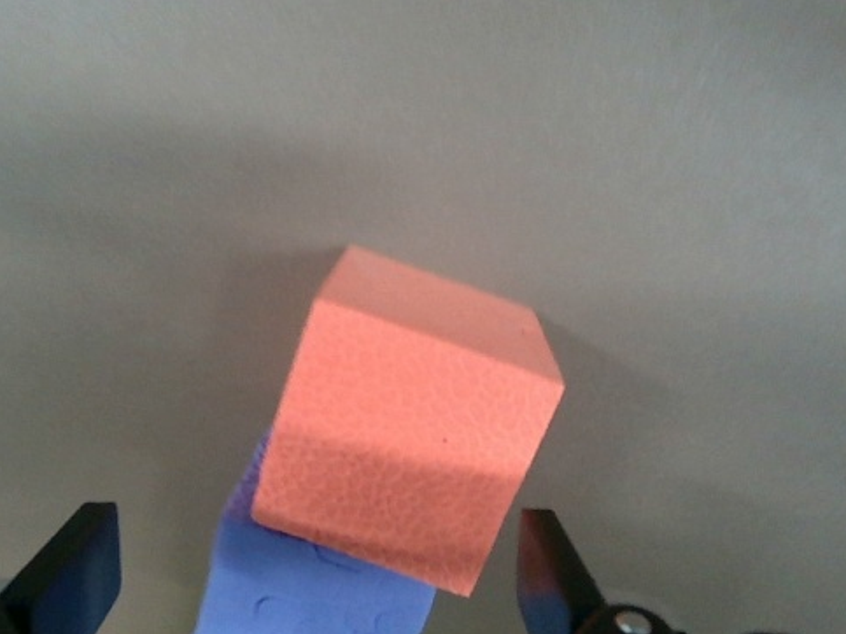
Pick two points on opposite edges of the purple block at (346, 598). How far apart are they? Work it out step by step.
Physical size ~ 5.7 cm
Edges: (210, 563), (427, 619)
Size in pixels = sqrt((427 - 210)**2 + (619 - 563)**2) = 224 px
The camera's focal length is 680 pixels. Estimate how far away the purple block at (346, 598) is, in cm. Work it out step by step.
Depth = focal length * physical size / size in pixels = 680 * 5.7 / 224 = 17.3 cm
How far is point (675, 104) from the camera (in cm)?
18.7
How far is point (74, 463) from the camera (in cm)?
23.6
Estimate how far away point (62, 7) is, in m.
0.201
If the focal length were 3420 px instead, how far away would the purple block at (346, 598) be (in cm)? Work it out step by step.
Depth = focal length * physical size / size in pixels = 3420 * 5.7 / 224 = 87.0 cm
